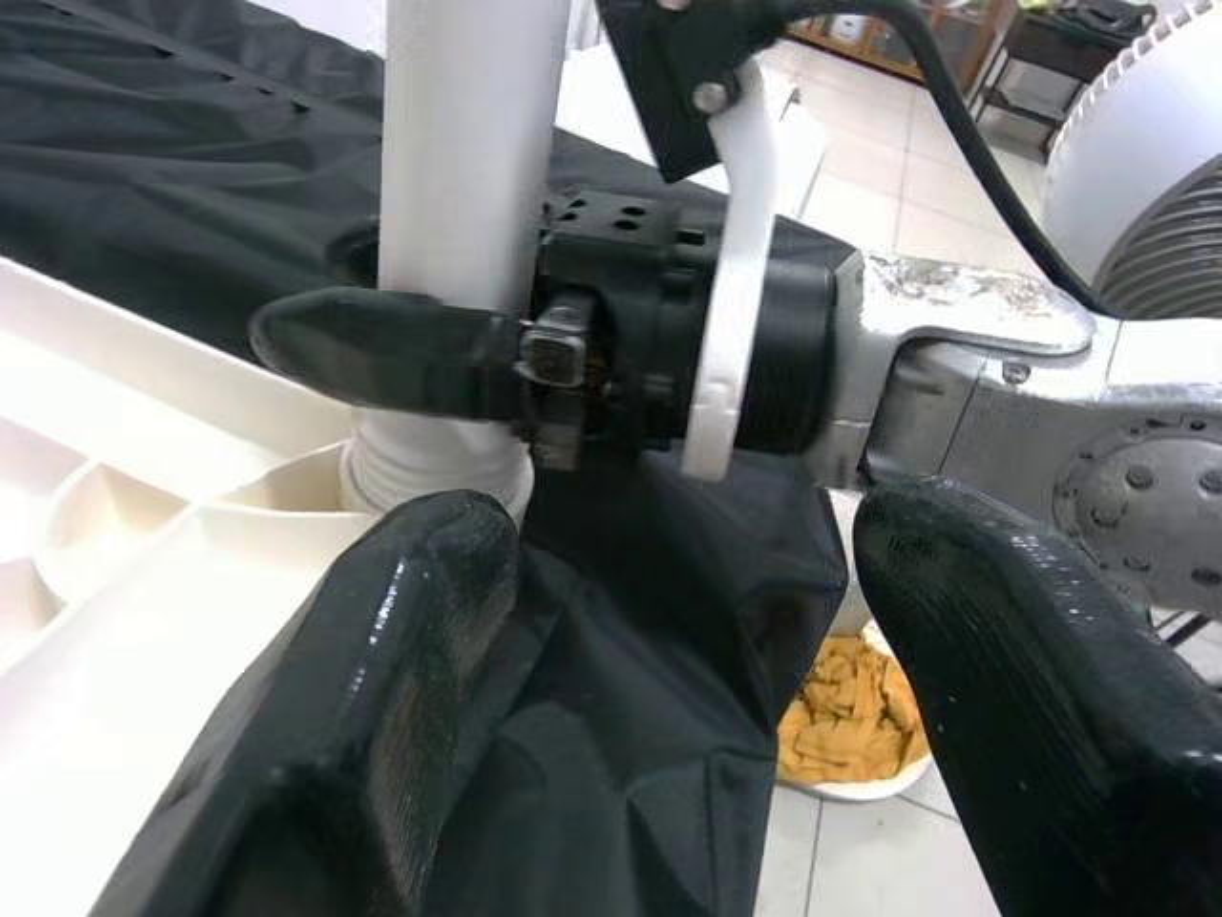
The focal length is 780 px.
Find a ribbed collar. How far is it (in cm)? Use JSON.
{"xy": [428, 461], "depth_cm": 18.2}
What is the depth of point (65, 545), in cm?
17.7
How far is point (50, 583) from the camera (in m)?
0.166
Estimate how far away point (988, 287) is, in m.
0.171
